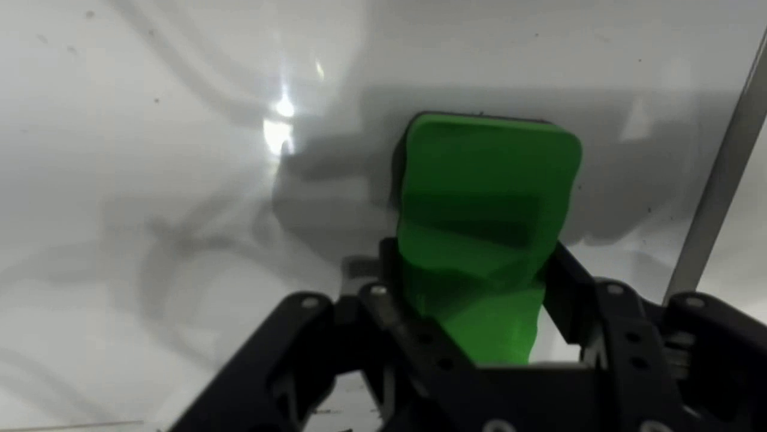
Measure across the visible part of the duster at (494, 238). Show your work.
True span ~ 5.4 cm
Endpoints: (398, 213), (550, 253)
Span in pixels = sqrt((550 - 398)**2 + (253 - 213)**2) = 157 px
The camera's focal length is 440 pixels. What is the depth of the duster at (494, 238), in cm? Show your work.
Distance from the camera = focal length * true span / span in pixels = 440 * 5.4 / 157 = 15.1 cm
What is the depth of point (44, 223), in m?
0.150
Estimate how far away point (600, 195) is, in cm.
17.2
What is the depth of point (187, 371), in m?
0.178
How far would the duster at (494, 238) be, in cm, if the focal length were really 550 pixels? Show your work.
Distance from the camera = focal length * true span / span in pixels = 550 * 5.4 / 157 = 18.9 cm
